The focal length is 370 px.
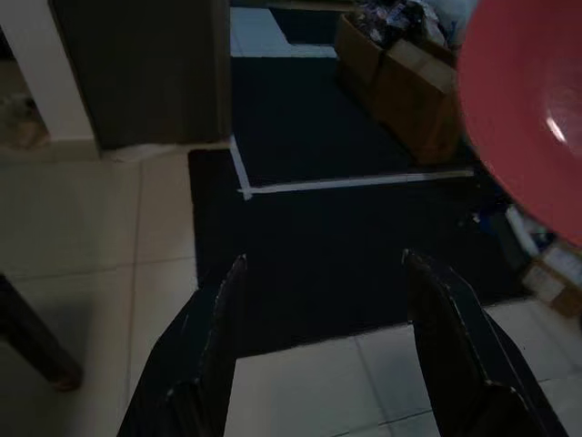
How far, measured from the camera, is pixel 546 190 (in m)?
0.160

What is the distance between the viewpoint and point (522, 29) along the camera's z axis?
0.581 ft

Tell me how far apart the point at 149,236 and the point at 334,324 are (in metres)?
0.582

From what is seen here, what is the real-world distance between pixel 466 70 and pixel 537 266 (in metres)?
1.041

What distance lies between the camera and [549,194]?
0.532 feet

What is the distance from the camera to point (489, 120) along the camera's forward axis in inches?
7.02

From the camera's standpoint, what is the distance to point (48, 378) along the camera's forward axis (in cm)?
72.9

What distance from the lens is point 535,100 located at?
174 mm

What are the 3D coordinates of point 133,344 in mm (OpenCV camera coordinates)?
(-370, 293, 844)

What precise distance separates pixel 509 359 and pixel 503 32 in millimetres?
174

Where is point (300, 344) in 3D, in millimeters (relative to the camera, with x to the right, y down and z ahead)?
(15, 304, 877)

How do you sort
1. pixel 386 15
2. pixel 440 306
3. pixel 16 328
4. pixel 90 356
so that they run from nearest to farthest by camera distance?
pixel 440 306
pixel 16 328
pixel 90 356
pixel 386 15

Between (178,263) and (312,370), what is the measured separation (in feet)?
1.490

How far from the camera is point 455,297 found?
0.080m

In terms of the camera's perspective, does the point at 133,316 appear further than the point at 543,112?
Yes

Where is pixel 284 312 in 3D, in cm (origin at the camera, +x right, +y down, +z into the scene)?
(-2.5, 24.1, 92.9)

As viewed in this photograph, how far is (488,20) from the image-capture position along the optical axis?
0.604ft

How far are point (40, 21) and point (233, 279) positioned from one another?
1.296m

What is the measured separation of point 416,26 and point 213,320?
1687 millimetres

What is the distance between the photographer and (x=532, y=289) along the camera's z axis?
104.3 cm

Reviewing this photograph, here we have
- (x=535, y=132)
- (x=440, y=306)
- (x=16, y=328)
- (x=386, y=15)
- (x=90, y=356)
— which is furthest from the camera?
(x=386, y=15)

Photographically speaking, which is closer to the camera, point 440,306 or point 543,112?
point 440,306

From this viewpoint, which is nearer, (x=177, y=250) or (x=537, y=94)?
(x=537, y=94)
